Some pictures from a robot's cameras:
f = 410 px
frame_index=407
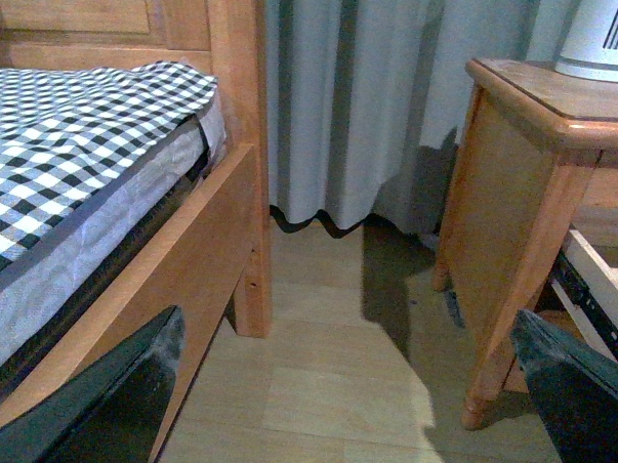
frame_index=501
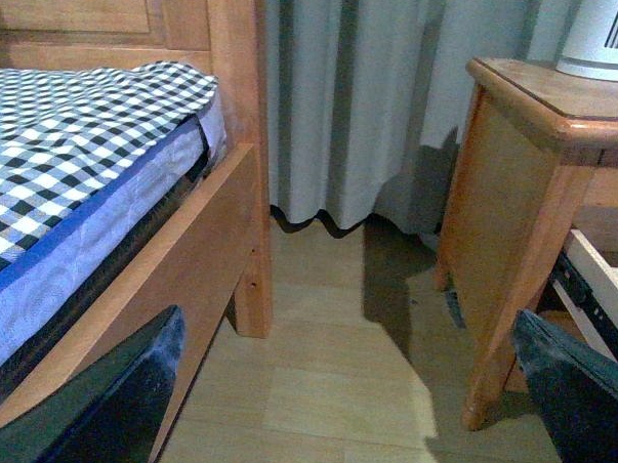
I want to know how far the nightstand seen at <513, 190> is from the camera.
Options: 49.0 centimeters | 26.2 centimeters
49.0 centimeters
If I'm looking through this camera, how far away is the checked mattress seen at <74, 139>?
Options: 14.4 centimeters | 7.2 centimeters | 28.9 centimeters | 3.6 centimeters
28.9 centimeters
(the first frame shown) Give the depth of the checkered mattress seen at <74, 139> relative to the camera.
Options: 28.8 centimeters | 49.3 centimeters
28.8 centimeters
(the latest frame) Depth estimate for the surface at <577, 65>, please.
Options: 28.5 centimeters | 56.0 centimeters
56.0 centimeters
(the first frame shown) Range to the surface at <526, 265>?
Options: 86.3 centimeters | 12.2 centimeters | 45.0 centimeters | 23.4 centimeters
45.0 centimeters
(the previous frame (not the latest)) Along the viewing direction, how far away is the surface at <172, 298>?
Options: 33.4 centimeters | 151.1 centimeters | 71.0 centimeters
33.4 centimeters
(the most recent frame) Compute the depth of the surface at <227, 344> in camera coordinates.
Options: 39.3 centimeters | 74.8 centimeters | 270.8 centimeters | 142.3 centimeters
74.8 centimeters
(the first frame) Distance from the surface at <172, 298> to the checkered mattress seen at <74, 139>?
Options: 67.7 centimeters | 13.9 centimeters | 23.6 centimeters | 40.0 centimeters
13.9 centimeters
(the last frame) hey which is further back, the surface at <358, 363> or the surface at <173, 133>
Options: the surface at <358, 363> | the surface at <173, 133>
the surface at <358, 363>
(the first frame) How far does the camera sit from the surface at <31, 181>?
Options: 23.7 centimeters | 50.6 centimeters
23.7 centimeters
